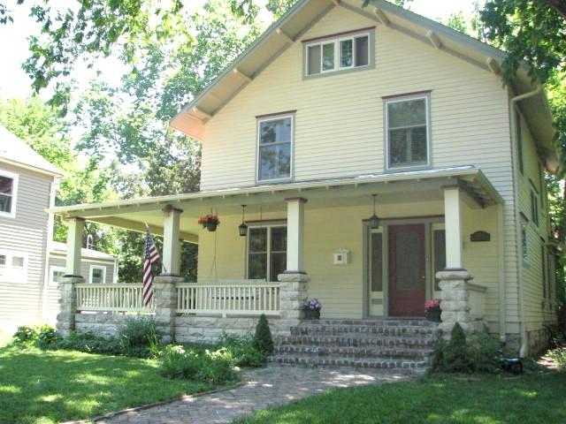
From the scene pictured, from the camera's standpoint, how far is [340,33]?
14.2 m

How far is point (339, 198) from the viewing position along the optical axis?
39.2 ft

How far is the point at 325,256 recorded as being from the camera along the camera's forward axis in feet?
45.1

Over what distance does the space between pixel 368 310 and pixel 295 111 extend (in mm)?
5136

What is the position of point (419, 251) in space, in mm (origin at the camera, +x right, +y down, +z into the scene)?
(3012, 868, 12828)

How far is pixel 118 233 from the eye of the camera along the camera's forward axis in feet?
118

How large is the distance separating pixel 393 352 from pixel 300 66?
7.86 metres

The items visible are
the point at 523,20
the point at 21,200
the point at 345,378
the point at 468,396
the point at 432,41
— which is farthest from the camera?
the point at 21,200

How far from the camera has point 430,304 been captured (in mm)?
10711

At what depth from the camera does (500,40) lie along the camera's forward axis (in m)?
11.0

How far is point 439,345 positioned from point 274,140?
7027mm

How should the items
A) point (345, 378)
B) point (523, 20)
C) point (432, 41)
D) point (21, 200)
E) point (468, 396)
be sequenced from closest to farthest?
point (468, 396) < point (345, 378) < point (523, 20) < point (432, 41) < point (21, 200)

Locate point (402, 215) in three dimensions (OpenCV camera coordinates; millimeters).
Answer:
(2687, 69, 13047)

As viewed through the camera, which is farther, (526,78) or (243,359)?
(526,78)

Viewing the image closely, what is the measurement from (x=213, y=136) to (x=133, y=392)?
9.28 m

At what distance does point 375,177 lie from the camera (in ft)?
34.9

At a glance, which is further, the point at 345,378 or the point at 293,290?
the point at 293,290

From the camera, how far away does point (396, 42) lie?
44.2ft

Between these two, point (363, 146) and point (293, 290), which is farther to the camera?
point (363, 146)

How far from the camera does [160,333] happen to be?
12305mm

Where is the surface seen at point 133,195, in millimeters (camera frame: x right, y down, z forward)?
(-7783, -855, 30391)

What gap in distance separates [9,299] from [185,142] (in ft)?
41.3

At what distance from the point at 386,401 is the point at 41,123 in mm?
34247
